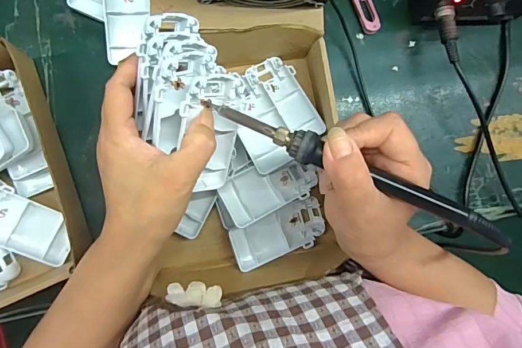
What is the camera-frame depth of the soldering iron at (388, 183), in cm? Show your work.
Edges: (210, 101), (509, 247)
Actual size parallel to the image plane ≈ 21.9 cm
Size in the image = √((509 - 210)² + (247 - 101)²) = 333 px
Focal length ≈ 400 px
Distance from the camera = focal length × actual size / size in the image = 400 × 21.9 / 333 = 26.3 cm
